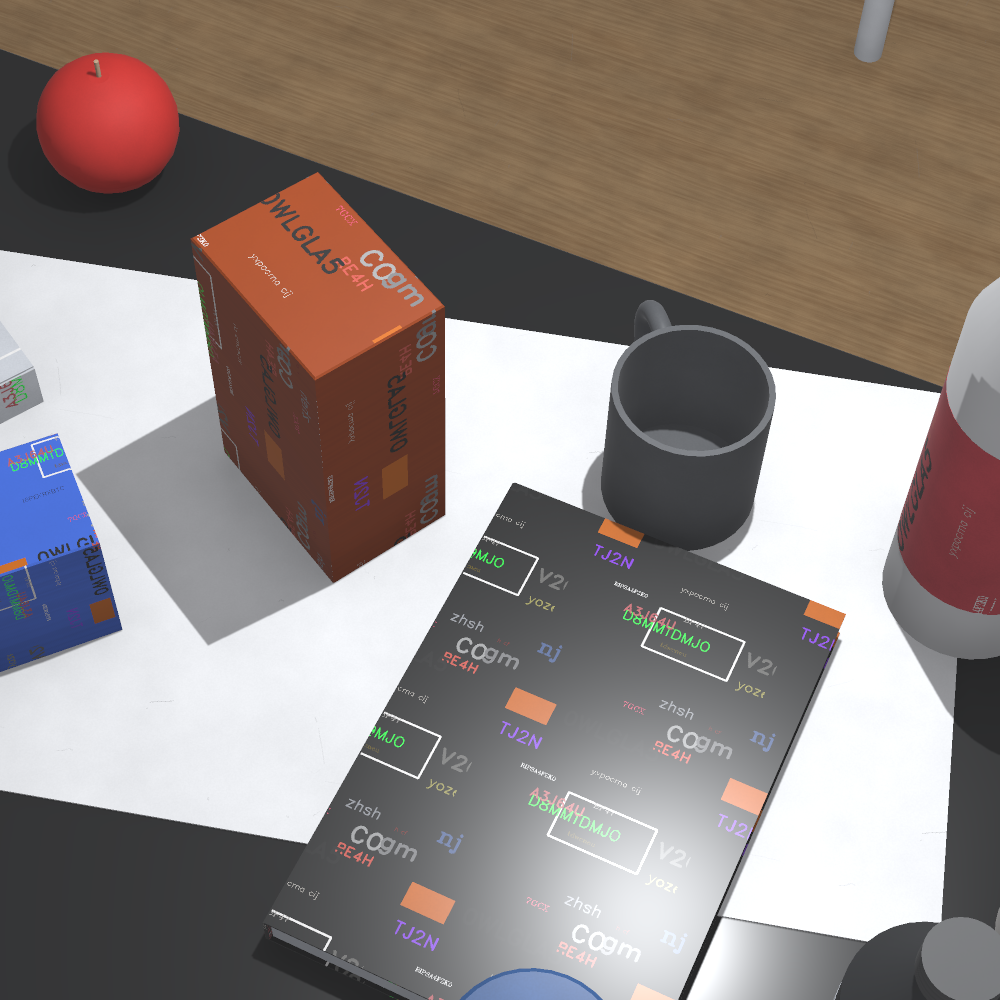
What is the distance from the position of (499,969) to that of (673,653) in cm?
16.8

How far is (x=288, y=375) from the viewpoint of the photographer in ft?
2.777

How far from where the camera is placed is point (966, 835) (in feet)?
2.912

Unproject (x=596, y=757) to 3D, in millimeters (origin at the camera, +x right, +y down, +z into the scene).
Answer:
(42, 112, 884)

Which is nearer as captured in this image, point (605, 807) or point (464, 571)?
point (605, 807)

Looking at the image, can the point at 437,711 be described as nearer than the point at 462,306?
Yes

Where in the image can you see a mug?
(690, 412)

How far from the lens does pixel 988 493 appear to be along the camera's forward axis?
2.734 feet

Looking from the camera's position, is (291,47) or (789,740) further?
(291,47)

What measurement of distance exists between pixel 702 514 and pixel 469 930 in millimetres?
225

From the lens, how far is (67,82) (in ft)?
3.414

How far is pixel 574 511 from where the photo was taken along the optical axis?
956mm

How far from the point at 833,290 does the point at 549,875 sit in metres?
1.104

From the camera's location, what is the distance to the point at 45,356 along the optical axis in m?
1.023

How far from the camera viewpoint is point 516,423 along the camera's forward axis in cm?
100.5

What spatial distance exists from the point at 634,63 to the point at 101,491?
1.172 metres

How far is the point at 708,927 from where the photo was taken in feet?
2.761

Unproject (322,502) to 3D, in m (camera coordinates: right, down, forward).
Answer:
(-0.078, 0.001, 0.899)

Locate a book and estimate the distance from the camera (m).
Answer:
[560,767], 0.881 m
